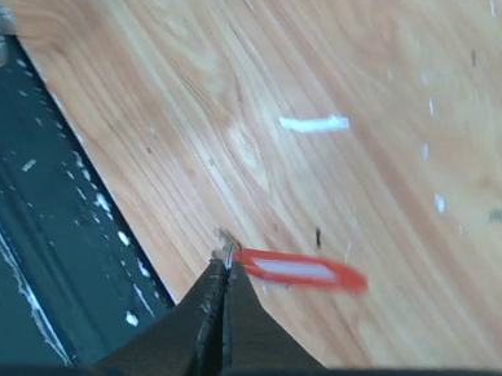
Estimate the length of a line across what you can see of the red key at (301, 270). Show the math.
Actual span ≈ 6.2 cm
Opposite edges: (241, 263), (367, 278)
Apparent span = sqrt((367 - 241)^2 + (278 - 263)^2) = 127 px
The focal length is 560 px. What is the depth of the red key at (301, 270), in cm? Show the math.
Distance from the camera = focal length * actual span / apparent span = 560 * 6.2 / 127 = 27.3 cm
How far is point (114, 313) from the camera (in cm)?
29.5
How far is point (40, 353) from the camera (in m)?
0.300
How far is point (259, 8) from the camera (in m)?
0.287
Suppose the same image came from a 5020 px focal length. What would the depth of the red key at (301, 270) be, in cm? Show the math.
Distance from the camera = focal length * actual span / apparent span = 5020 * 6.2 / 127 = 245.1 cm
